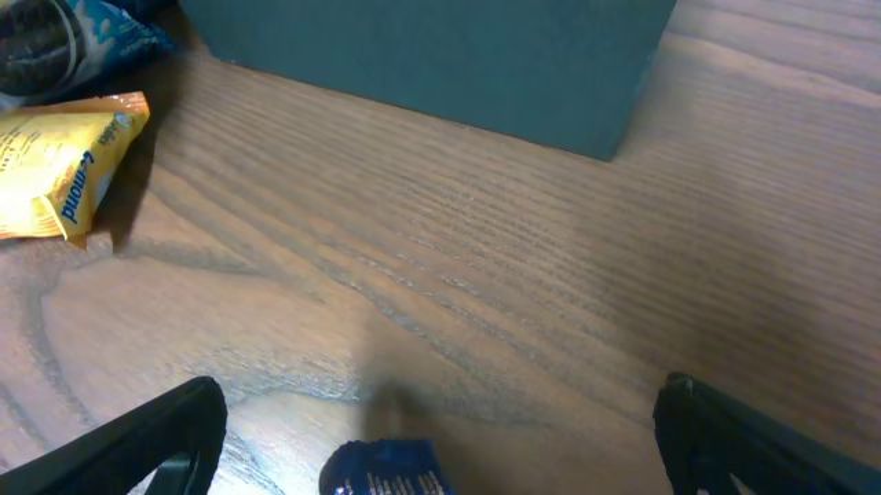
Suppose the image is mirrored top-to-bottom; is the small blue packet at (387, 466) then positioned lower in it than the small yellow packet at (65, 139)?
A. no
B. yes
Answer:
A.
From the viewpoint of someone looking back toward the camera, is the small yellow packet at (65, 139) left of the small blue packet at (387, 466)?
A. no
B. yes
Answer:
A.
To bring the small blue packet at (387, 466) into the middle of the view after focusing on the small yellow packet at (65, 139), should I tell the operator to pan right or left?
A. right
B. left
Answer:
A.
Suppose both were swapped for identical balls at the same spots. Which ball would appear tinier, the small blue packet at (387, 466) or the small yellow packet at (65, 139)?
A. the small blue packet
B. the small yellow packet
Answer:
B.
